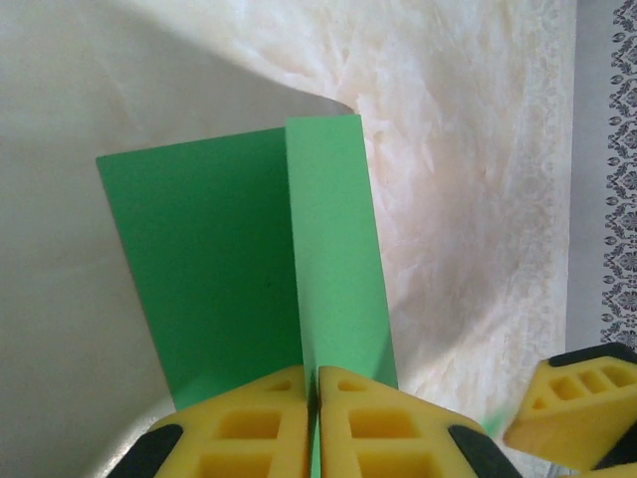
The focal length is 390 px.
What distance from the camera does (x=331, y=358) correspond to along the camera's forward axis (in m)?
0.115

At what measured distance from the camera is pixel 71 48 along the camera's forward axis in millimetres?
76

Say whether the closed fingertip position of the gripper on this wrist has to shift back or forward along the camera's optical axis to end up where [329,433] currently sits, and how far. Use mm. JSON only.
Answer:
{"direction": "back", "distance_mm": 31}

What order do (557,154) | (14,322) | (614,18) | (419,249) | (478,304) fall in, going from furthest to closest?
1. (614,18)
2. (557,154)
3. (478,304)
4. (419,249)
5. (14,322)

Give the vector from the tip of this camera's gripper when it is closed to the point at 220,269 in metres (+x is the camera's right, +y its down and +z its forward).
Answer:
(-0.024, -0.027, 0.004)

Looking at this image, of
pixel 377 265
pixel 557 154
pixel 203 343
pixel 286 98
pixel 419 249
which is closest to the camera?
pixel 203 343

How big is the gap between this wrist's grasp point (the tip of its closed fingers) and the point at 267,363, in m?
0.020

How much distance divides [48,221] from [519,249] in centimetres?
35.5

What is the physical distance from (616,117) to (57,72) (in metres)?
0.719

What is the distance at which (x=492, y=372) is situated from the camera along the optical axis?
0.295 m

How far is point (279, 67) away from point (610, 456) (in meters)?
0.214

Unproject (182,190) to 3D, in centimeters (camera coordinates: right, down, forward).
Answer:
(-3.0, -1.2, 9.1)

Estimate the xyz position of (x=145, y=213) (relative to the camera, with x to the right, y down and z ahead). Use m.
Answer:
(-0.037, -0.006, 0.086)

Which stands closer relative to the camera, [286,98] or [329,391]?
[329,391]

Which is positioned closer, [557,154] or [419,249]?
[419,249]

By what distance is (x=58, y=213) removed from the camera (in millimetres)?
76

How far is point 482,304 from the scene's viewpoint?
271 mm

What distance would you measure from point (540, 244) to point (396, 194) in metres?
0.310

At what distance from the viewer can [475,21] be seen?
0.793ft

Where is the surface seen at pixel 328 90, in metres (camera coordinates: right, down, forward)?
(0.006, -0.053, 0.137)

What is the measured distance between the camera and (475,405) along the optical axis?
0.883 ft

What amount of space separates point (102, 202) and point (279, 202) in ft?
0.148

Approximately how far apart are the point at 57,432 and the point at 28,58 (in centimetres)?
7.2

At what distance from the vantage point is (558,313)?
507mm

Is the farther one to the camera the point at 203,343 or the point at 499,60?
the point at 499,60

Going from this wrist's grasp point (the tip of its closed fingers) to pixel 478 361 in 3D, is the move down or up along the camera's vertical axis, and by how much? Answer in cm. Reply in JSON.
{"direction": "down", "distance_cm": 4.9}

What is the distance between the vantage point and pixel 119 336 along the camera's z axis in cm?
8.6
